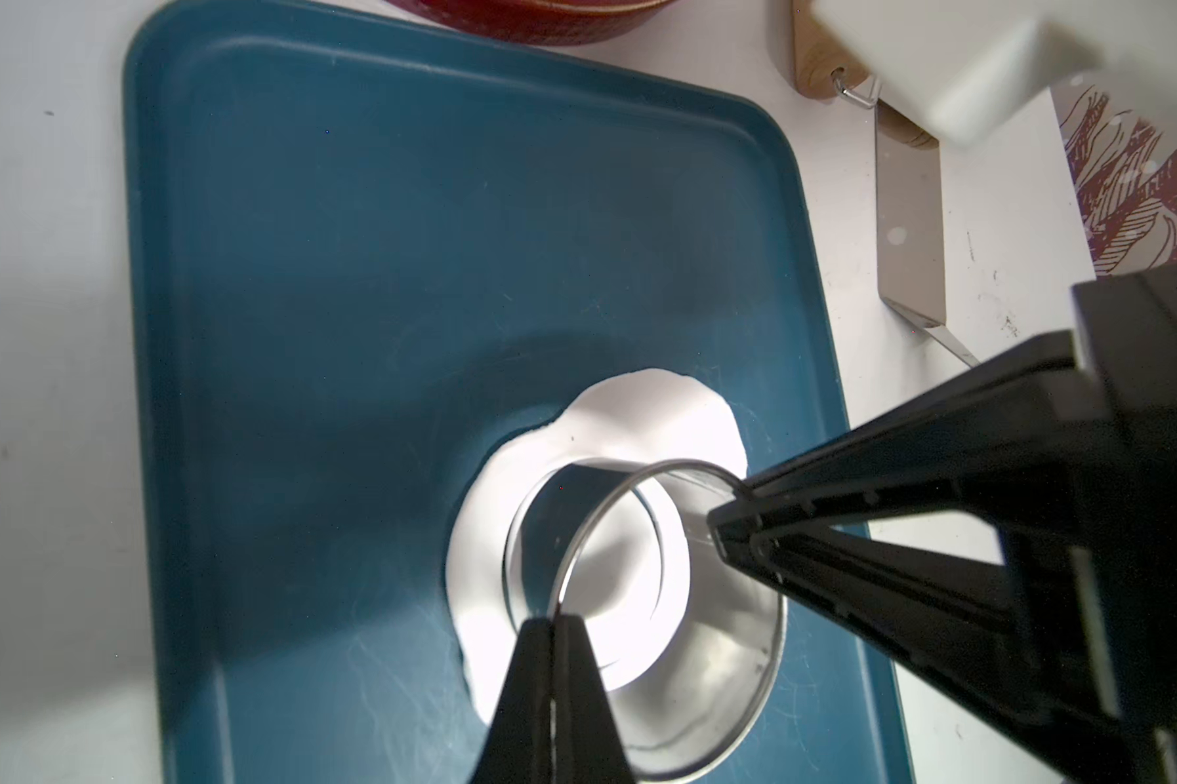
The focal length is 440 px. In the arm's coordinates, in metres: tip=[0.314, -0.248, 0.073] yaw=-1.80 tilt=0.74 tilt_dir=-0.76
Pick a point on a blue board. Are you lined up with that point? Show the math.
Blue board: at (443, 225)
Where the gripper would land, going straight down: (491, 574)
Offset right in the image ≈ -0.018 m
Offset up in the image ≈ 0.112 m
Image right, in the arm's axes = (cos(yaw), sin(yaw)) = (cos(-1.80), sin(-1.80)) = (-0.227, -0.974)
Image up, in the arm's axes = (-sin(yaw), cos(yaw)) = (0.974, -0.227)
Move = offset right × image right + offset up × image up = -0.018 × (-0.227, -0.974) + 0.112 × (0.974, -0.227) = (0.113, -0.008) m
New position = tip + move = (0.314, -0.248) + (0.113, -0.008) = (0.427, -0.256) m
Length of the move = √(0.113² + (-0.008)²) = 0.113 m
Lined up (within 0.02 m)? 0.113 ≥ 0.02, so no
